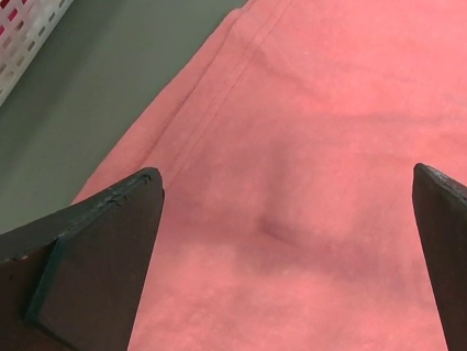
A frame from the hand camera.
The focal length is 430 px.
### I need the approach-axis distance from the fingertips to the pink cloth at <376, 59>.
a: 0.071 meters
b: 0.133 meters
b

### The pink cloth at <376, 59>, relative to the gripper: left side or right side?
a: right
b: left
a

